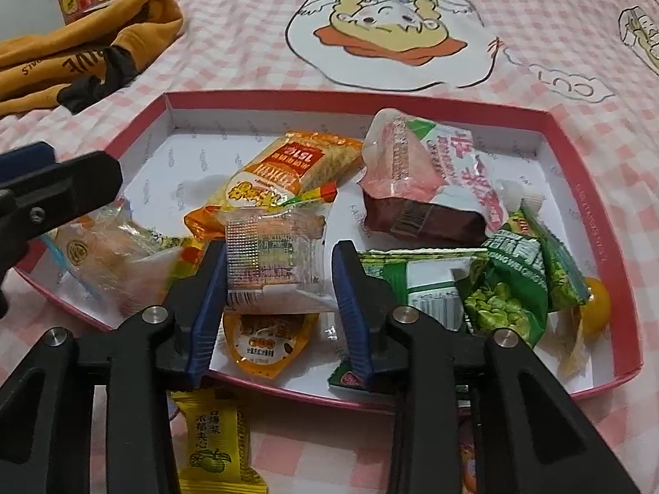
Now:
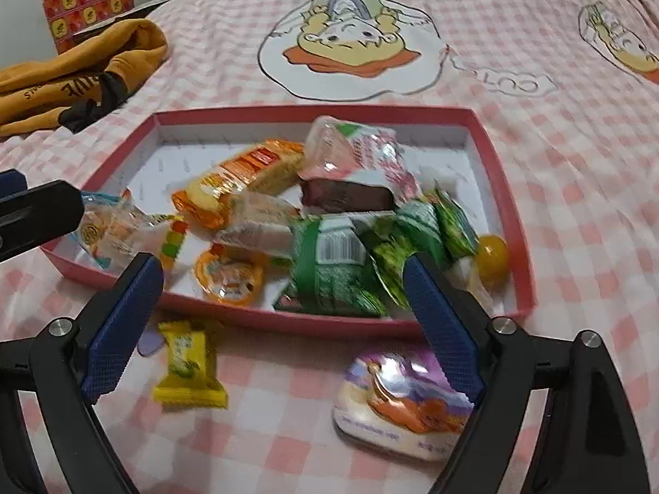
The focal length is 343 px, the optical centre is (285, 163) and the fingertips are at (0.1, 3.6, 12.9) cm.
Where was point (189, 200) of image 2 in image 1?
[211, 219]
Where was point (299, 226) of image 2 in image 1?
[374, 266]
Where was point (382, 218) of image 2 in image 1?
[478, 259]
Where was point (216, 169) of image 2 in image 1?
[246, 174]
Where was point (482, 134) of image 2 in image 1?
[565, 143]
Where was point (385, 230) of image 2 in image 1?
[478, 274]
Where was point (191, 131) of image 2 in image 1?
[209, 117]
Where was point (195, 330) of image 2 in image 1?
[223, 404]
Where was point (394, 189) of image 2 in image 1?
[486, 214]
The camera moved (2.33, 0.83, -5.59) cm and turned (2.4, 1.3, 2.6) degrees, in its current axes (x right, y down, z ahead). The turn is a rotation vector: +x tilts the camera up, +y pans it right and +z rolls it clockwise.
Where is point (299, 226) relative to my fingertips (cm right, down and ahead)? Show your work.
Same point in image 1: (374, 266)
Lens distortion: small
Corrected for the turn = (374, 266) rotated by (-2.4, -1.3, -2.6) degrees = (372, 277)
Parallax in x = 372 - 299 = 73 px
Pixels from centre = 372 - 285 = 87 px
Depth = (focal length * move right - pixels from centre * move ahead) / parallax = (343 * 2.33 - 87 * (-5.59)) / 73 = (799.19 - (-486.33)) / 73 = 1285.52 / 73 = 17.6 cm
Right of the camera = (x - centre x) * depth / focal length = (299 - 285) * 17.6 / 343 = 0.7 cm
Down from the camera = (y - centre y) * depth / focal length = (226 - 163) * 17.6 / 343 = 3.2 cm
From the fingertips = (right, down, depth) - fingertips = (0.7, 3.2, 17.6) - (0.1, 3.6, 12.9) = (0.6, -0.4, 4.7) cm
Between the fingers? no
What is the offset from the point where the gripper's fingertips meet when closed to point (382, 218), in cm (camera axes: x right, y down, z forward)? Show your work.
Same point in image 1: (478, 259)
Lens distortion: too large to triangulate
Depth by eye ~ 16.3 cm
Right of the camera ~ 4.8 cm
Down from the camera ~ 2.7 cm
From the fingertips = (right, down, depth) - fingertips = (4.8, 2.7, 16.3) - (0.1, 3.6, 12.9) = (4.7, -0.9, 3.4) cm
Between the fingers? no
